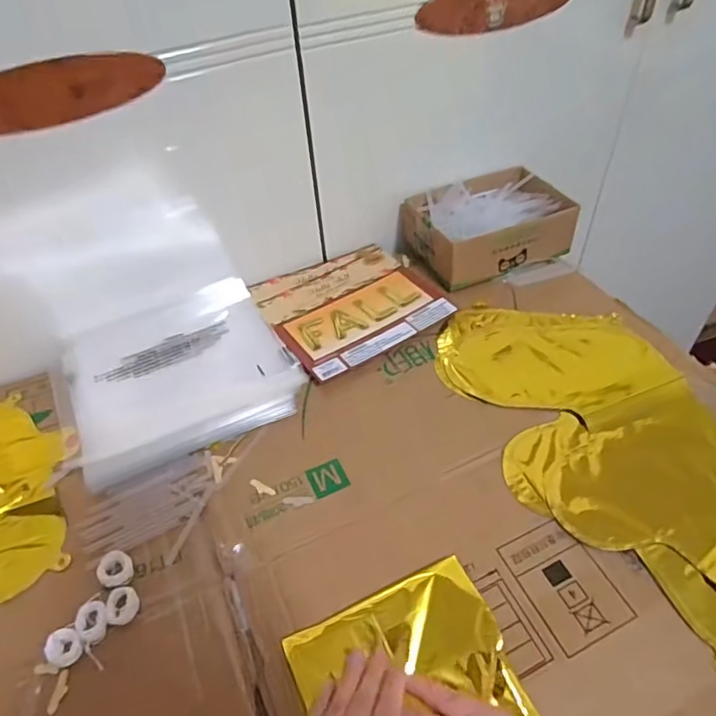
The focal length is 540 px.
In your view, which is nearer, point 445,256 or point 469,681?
point 469,681

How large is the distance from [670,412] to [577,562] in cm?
17.7

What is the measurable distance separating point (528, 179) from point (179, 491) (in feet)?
1.89

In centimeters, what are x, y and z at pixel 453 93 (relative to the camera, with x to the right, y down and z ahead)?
(16.3, -45.3, 92.8)

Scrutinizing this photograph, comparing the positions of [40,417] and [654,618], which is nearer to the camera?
[654,618]

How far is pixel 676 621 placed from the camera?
0.41 metres

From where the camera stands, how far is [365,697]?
360 mm

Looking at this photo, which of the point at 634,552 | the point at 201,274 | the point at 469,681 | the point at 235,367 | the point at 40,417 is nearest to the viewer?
the point at 469,681

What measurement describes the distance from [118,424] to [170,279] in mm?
184

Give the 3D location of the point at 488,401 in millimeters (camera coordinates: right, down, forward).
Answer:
(134, 44, 557)

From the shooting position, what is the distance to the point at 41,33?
63.0cm

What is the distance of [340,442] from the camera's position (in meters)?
0.53

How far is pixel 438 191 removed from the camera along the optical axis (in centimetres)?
71.3

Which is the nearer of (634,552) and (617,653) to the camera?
(617,653)

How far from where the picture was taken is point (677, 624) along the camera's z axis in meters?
0.41

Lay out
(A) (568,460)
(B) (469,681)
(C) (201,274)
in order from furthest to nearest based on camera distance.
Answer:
(C) (201,274)
(A) (568,460)
(B) (469,681)

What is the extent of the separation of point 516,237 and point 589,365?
19.2cm

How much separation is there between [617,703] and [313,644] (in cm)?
21.6

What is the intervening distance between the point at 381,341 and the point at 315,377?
90mm

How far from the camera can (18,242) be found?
558 mm

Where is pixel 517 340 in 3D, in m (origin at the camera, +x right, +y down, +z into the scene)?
(0.179, -0.019, 0.605)

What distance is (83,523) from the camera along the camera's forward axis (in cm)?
47.6

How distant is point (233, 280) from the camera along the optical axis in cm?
67.0
